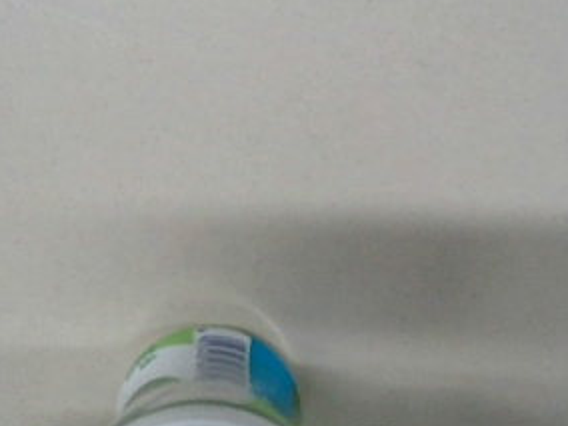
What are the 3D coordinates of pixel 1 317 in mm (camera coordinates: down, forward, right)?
(30, 217, -81)

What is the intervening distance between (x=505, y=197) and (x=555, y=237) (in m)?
0.018

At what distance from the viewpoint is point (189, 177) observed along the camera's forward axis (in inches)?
8.33

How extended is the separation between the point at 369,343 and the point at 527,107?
78 millimetres

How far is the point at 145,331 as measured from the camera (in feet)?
0.716

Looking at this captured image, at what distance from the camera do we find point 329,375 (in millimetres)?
220

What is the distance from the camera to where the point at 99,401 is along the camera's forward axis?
0.221 m

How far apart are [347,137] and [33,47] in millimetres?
89

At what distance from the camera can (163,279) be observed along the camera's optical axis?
0.216 metres

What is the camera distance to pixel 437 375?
22.0cm

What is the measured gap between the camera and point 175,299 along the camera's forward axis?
21.7cm

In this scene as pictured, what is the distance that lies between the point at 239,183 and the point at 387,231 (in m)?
0.043

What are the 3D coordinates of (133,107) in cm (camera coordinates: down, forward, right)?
(-2.9, 20.9, -4.1)

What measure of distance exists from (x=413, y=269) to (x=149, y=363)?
76mm

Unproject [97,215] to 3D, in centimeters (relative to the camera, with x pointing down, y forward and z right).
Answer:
(0.0, 21.3, -5.2)

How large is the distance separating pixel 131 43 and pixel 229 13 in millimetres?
28

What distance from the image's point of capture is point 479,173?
0.212 meters

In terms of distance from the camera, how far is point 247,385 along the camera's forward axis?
18.1 cm
